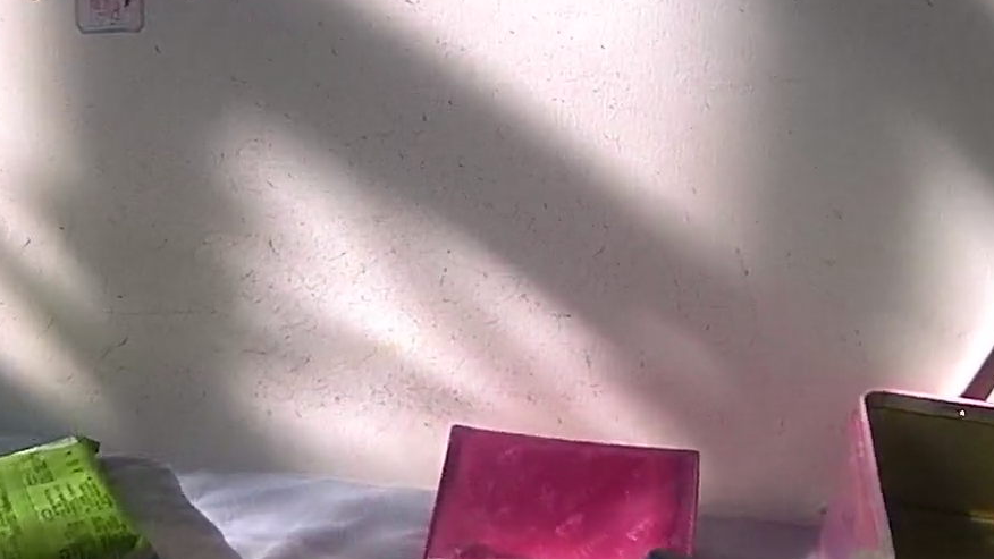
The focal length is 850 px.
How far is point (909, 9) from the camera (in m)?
0.27
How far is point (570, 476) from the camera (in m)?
0.31
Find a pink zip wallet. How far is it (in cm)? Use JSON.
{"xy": [553, 525], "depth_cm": 30.3}
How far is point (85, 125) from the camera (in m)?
0.35
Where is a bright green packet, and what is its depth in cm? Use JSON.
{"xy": [36, 519], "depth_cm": 30.3}
